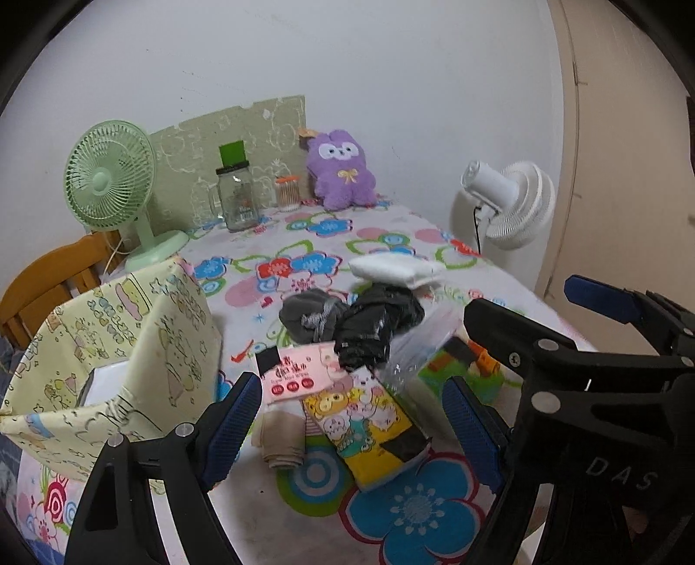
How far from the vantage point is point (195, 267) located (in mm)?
397

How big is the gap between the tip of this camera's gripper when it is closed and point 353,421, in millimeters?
40

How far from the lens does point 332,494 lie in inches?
5.19

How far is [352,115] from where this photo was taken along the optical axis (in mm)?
564

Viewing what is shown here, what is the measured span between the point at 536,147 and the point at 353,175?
858 millimetres

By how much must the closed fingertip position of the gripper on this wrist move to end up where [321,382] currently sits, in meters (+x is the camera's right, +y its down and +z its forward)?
(-0.020, 0.020, 0.052)

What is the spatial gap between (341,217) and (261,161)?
27.7 centimetres

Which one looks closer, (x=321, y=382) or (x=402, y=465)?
(x=402, y=465)

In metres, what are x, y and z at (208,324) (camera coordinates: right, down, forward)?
(-0.126, 0.018, 0.215)

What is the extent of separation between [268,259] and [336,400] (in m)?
0.28

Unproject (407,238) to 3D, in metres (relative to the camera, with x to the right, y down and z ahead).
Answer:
(0.091, -0.103, 0.408)

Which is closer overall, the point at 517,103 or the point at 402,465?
the point at 402,465

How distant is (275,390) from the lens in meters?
0.17

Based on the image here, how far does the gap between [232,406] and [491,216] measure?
0.79 meters

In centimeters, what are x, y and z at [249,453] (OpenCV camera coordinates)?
(-7.0, 10.4, 15.4)

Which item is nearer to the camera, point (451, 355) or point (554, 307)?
point (451, 355)

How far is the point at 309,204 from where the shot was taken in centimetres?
61.3

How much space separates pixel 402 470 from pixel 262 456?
88 millimetres

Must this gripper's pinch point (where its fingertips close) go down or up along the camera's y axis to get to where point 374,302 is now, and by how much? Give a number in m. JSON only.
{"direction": "up", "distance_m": 0.036}

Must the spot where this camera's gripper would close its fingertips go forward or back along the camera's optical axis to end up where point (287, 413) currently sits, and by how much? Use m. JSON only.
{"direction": "forward", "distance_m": 0.036}

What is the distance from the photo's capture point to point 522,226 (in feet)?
1.87

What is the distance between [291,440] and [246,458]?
38 millimetres

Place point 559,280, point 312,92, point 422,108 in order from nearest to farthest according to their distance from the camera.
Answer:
point 312,92 < point 422,108 < point 559,280

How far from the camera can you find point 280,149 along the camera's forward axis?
0.56 metres

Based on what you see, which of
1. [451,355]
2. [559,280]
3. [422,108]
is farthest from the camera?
[559,280]

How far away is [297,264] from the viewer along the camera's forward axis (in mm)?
365

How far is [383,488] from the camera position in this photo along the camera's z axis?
0.13 m
